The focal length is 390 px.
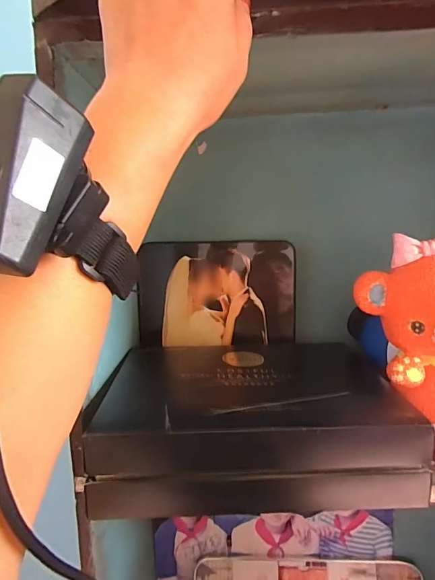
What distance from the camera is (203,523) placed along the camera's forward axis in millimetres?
707

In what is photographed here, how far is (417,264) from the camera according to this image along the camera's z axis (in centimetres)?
40.4

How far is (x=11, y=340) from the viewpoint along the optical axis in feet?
0.487

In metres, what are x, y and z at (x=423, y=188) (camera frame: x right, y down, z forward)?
(0.326, -0.160, 0.616)

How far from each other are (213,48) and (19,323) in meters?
0.179

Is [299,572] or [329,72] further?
[299,572]

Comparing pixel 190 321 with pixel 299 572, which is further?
pixel 299 572

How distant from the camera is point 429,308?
1.257 ft

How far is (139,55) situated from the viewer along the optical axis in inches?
8.36

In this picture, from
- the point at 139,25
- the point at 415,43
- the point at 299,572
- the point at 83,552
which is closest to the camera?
the point at 139,25

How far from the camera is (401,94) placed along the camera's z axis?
568mm

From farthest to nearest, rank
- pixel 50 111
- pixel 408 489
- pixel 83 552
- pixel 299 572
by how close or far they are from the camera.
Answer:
pixel 299 572 > pixel 83 552 > pixel 408 489 > pixel 50 111

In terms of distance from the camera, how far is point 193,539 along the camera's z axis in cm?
71.3

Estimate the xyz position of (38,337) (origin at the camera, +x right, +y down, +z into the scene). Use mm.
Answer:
(-75, 20, 164)

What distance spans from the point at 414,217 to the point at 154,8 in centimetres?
54.7

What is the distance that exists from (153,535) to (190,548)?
0.078 meters

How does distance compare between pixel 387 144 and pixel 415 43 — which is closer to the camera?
pixel 415 43

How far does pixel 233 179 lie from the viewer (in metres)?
0.641

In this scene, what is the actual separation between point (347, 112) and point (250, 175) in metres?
0.175

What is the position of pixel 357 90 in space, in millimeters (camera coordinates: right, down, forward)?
(211, -300, 584)

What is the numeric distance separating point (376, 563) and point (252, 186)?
0.695m

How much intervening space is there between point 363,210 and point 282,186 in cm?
14.1

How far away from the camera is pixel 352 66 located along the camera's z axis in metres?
0.568
